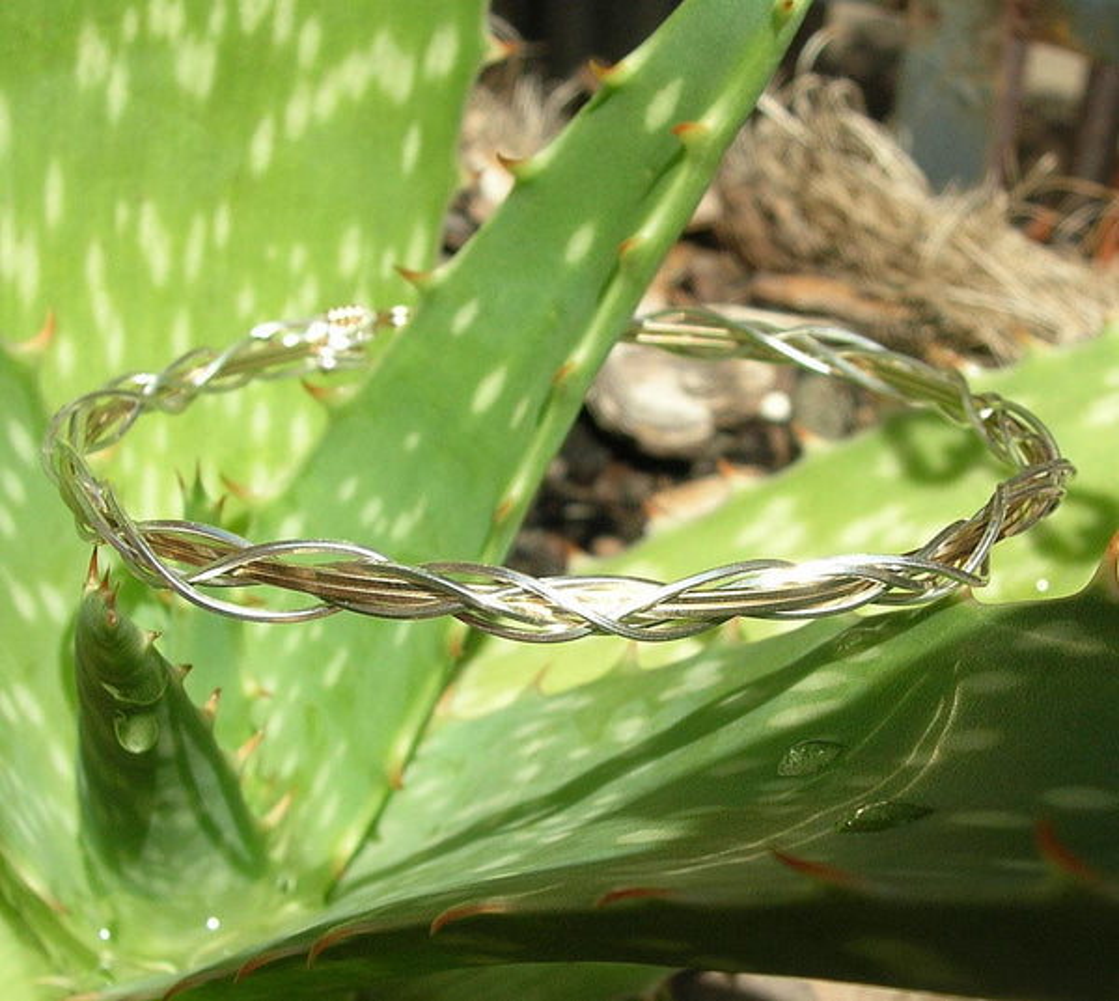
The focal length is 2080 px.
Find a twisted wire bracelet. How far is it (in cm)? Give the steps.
Position in the image: (513, 589)
Endpoints: (66, 500), (1058, 500)
Apparent span = 1058 - 66 = 992 px
Real span ≈ 6.3 cm
Distance = focal length · real span / apparent span = 2080 · 6.3 / 992 = 13.2 cm
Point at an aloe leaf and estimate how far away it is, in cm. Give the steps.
Position in the image: (153, 768)
Endpoints: (86, 586), (206, 903)
Apparent span = √((206 - 86)² + (903 - 586)²) = 339 px
Real span ≈ 2.1 cm
Distance = focal length · real span / apparent span = 2080 · 2.1 / 339 = 12.9 cm
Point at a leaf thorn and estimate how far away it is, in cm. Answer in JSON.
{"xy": [467, 914], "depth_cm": 10.8}
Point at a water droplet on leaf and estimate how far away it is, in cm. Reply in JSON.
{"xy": [881, 817], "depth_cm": 10.6}
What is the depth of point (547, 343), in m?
0.14
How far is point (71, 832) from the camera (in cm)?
14.1
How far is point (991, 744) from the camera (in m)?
0.11
